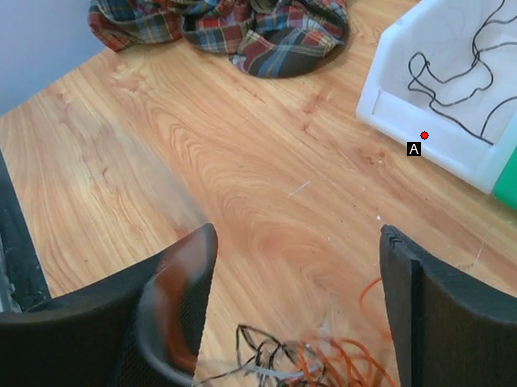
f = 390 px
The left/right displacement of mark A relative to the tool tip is 8.3 cm right.
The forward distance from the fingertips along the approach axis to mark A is 12.3 cm.
